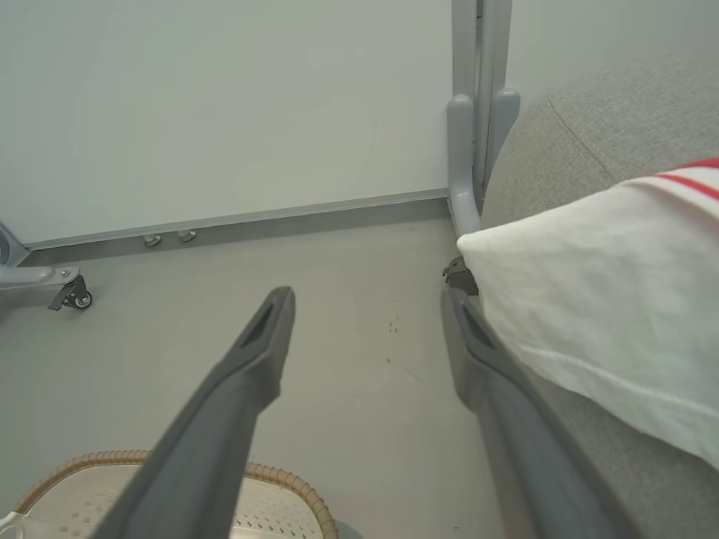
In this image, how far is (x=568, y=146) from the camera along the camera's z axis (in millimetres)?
245

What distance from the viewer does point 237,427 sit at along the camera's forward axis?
2.81 inches

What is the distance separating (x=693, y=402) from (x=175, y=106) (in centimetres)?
68.7

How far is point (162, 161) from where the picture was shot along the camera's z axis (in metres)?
0.65

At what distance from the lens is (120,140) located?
62.1cm

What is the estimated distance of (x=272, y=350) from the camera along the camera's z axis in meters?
0.09

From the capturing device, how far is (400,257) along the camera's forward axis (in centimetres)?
65.9

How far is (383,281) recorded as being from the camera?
2.048ft

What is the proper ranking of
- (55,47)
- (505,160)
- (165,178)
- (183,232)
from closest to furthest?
(505,160) < (55,47) < (165,178) < (183,232)

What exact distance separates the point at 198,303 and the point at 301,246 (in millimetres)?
220

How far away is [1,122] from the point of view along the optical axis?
1.969 ft

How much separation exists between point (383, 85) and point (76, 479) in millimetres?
599

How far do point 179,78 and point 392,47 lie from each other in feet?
1.07

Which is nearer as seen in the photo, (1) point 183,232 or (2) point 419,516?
(2) point 419,516

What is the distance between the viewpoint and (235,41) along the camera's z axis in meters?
0.51

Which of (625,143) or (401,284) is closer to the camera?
(625,143)

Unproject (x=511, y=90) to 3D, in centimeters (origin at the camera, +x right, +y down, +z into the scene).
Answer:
(22.6, -26.6, 54.3)

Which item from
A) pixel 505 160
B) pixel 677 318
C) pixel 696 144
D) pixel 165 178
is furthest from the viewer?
pixel 165 178

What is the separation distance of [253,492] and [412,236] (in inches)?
19.59

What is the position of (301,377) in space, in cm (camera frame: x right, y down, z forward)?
(-8.2, 15.3, 52.0)

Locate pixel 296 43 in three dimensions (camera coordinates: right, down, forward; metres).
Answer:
(-0.090, -0.322, 0.515)

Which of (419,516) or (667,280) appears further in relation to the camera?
(419,516)

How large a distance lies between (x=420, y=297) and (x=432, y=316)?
0.04 metres
